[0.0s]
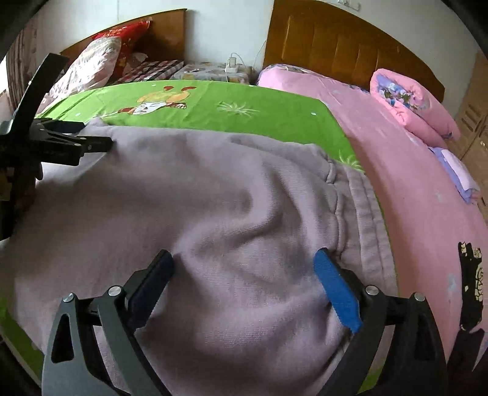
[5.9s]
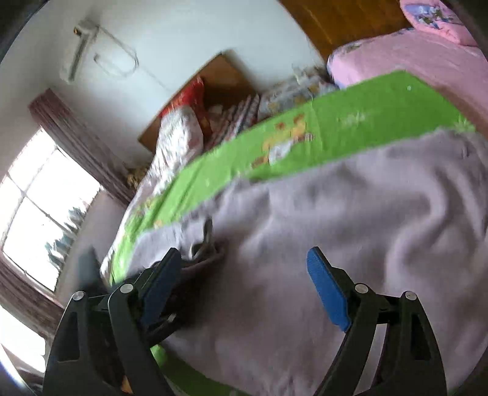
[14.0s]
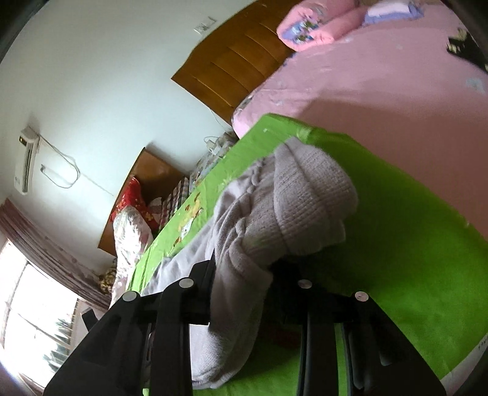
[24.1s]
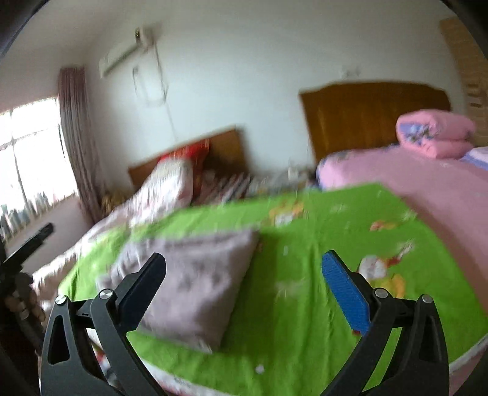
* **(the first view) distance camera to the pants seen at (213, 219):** 12 cm
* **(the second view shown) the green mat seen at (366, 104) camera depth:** 25 cm
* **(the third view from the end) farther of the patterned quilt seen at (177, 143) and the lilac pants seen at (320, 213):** the patterned quilt
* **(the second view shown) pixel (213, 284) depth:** 22 cm
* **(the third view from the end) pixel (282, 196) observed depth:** 24 cm
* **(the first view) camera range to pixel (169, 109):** 26 cm
